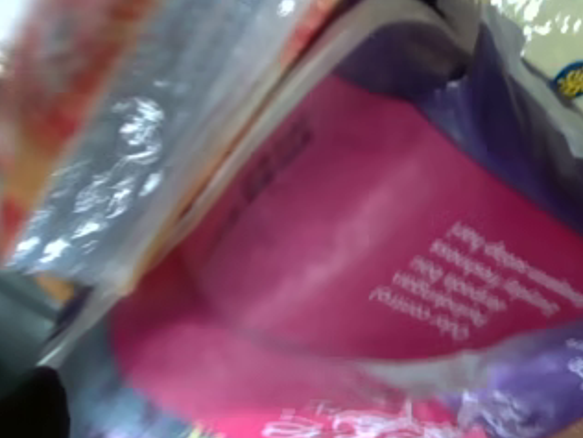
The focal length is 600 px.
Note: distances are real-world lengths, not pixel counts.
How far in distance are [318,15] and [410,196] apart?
0.03 metres

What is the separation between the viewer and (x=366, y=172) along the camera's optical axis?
0.09 m

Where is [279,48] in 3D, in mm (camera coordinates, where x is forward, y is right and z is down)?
(88, -2, -25)

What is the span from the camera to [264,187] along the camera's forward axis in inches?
3.70

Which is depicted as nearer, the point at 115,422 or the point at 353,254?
the point at 353,254

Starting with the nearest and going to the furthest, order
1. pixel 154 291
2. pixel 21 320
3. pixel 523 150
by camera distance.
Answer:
1. pixel 523 150
2. pixel 154 291
3. pixel 21 320

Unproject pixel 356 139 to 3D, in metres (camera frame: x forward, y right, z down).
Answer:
(0.086, 0.010, -0.012)

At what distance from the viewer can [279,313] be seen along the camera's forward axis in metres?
0.10

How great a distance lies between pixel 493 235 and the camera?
0.299 feet

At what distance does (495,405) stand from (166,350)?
69mm

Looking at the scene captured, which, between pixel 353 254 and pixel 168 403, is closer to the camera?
pixel 353 254

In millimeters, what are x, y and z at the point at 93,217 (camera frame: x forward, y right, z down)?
(104, -32, 0)

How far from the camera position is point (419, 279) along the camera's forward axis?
95mm

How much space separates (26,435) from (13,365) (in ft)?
0.50

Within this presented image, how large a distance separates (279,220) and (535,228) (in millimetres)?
41

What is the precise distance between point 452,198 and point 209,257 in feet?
0.13

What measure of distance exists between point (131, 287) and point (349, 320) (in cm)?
4.0

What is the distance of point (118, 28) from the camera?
0.09 m

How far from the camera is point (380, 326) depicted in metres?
0.10

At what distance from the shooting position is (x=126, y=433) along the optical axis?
0.402 ft

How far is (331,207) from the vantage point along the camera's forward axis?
0.09 m

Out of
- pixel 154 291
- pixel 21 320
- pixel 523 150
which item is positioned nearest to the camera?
pixel 523 150

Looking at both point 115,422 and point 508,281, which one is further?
point 115,422
